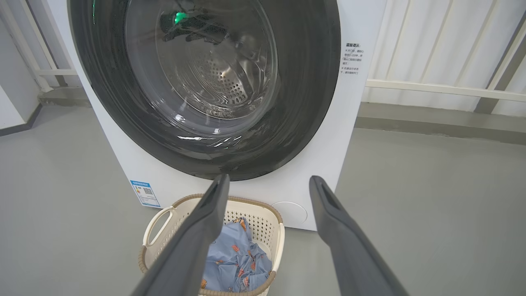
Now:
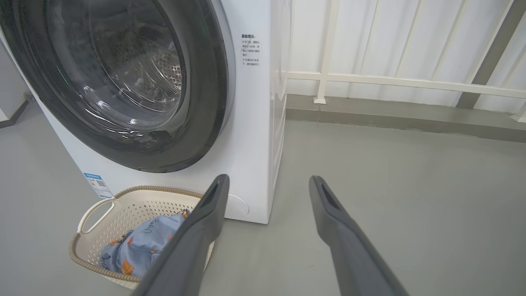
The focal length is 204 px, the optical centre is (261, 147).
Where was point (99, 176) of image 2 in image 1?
[148, 184]
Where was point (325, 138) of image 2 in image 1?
[354, 142]
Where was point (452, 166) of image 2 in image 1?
[481, 170]
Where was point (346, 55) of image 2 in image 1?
[372, 61]
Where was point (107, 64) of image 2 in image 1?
[174, 68]
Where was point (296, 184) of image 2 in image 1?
[339, 189]
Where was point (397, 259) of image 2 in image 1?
[454, 262]
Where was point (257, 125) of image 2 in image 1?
[339, 132]
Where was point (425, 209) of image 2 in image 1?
[467, 212]
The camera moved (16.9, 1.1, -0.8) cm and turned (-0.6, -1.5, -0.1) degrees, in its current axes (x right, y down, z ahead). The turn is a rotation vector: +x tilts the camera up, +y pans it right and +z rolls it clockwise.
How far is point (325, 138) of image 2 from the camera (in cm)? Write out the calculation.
Match in image 1: (354, 142)
Lens distortion: small
Corrected for the turn = (354, 142) rotated by (0.6, 1.5, 0.1) degrees = (361, 140)
Parallax in x = 361 - 325 = 36 px
Pixels from centre = 361 - 261 = 100 px
Depth = (focal length * move right - pixels from centre * move ahead) / parallax = (204 * 16.9 - 100 * (-0.8)) / 36 = (3447.6 - (-80)) / 36 = 3527.6 / 36 = 98.0 cm
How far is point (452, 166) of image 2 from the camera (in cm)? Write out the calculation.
Match in image 1: (481, 170)
Lens distortion: too large to triangulate
Depth ~ 78.5 cm
